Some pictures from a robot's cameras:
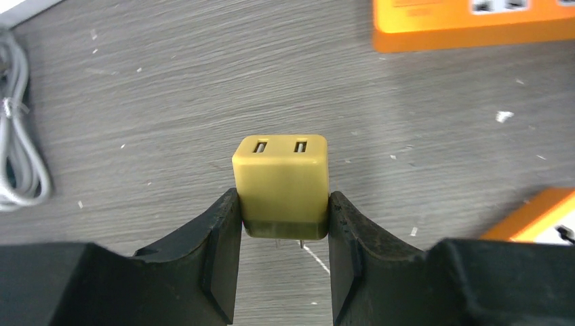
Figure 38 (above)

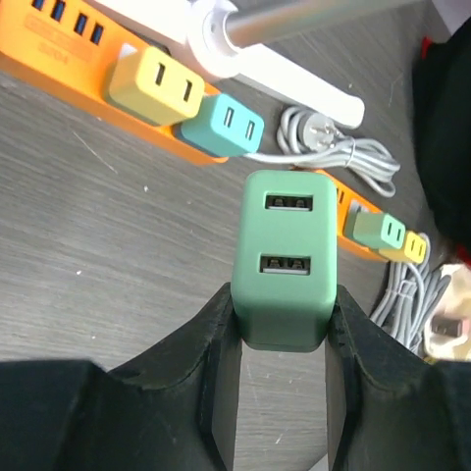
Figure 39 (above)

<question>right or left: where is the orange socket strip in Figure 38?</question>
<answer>right</answer>
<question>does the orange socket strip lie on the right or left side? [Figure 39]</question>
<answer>left</answer>
